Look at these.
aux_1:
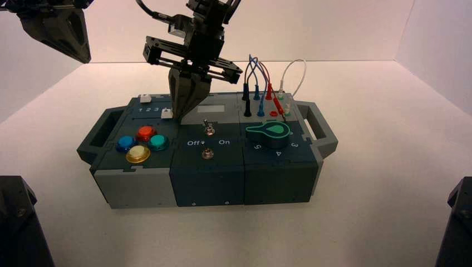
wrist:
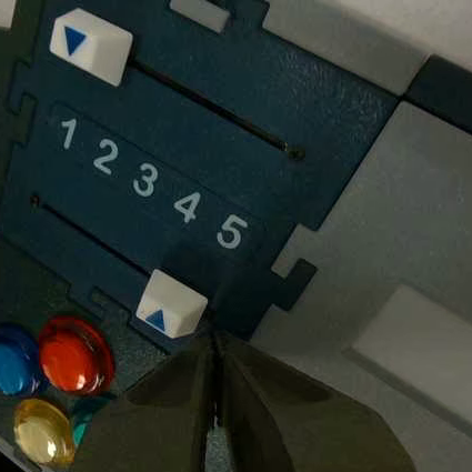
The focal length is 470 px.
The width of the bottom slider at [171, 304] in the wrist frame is 0.8 in.
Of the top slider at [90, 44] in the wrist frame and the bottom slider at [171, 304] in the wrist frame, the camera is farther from the bottom slider.
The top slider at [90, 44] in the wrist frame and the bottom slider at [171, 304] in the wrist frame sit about 2.9 in from each other.
